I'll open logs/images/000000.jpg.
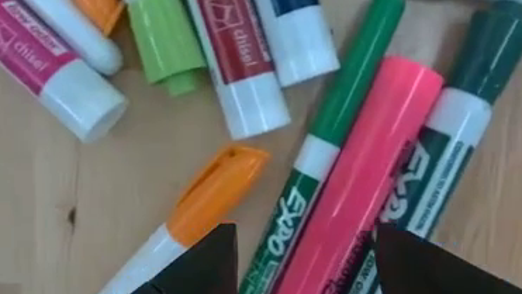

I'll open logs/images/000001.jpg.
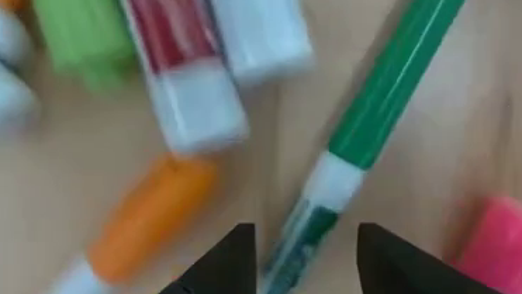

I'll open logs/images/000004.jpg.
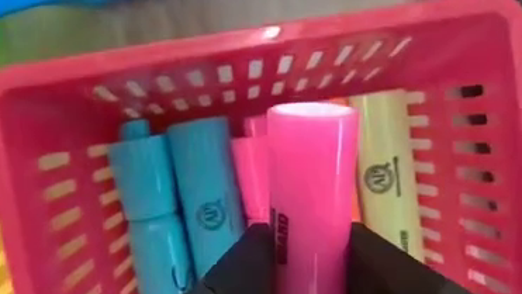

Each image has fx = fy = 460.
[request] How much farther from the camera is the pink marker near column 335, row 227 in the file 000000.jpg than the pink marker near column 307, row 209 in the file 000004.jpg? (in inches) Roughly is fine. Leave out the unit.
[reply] 2
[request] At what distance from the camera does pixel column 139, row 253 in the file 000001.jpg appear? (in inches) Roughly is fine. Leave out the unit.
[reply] 4
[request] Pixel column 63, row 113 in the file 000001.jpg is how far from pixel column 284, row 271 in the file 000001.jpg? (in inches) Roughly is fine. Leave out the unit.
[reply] 3
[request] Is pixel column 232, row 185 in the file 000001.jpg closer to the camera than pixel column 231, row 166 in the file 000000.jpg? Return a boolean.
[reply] true
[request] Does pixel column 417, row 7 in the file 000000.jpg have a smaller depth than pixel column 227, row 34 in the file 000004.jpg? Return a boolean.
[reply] false
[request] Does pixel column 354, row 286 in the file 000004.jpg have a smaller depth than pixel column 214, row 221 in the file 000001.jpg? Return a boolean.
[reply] true
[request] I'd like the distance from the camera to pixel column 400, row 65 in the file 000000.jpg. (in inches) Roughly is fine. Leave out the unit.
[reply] 5
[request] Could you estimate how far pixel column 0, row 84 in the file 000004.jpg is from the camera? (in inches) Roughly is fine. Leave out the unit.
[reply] 4
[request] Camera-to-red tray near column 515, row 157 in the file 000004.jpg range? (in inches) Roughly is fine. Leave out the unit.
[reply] 4
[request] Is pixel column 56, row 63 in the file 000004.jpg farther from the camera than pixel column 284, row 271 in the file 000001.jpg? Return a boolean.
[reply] false
